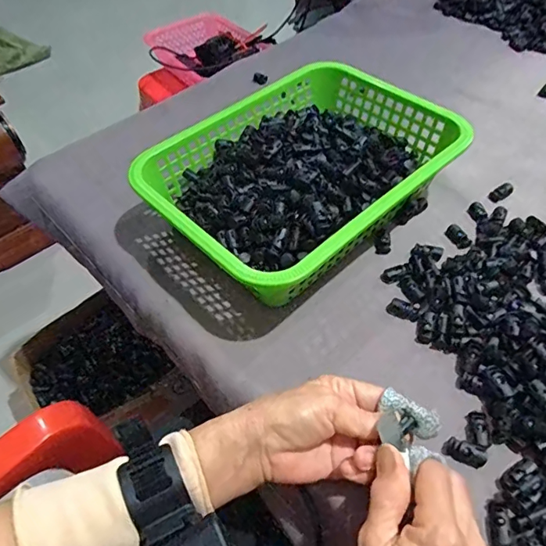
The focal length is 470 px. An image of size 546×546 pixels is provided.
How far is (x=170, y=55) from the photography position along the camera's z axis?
3.786 ft

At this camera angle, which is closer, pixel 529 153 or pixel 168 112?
pixel 529 153

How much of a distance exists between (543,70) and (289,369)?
0.590 metres

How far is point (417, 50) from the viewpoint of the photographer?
2.379 ft

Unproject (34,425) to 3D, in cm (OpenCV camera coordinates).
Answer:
(-19.7, 12.6, 39.0)

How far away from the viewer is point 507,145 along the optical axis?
0.569 meters

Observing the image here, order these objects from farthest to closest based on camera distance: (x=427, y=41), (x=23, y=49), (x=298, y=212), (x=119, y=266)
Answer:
(x=23, y=49) > (x=427, y=41) > (x=119, y=266) > (x=298, y=212)

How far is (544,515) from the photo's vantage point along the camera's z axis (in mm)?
314

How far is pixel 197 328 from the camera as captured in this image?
43.2 centimetres

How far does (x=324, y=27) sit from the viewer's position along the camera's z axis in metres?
0.753

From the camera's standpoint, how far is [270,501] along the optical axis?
383mm

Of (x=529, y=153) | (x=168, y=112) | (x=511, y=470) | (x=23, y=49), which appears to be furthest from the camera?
(x=23, y=49)

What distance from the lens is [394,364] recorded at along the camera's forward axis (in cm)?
40.2

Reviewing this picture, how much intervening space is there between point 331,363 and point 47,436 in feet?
0.801

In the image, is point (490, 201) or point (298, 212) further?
point (490, 201)

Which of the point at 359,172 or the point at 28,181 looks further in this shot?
the point at 28,181

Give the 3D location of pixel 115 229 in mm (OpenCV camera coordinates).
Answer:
(-173, -48, 517)

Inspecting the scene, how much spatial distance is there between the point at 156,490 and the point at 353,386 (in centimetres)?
15.1

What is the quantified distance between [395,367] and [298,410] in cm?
12.6

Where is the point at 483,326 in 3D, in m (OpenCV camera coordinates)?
(0.179, 0.046, 0.399)

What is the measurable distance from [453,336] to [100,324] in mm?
648

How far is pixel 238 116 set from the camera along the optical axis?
20.31 inches

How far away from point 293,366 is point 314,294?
7.6cm
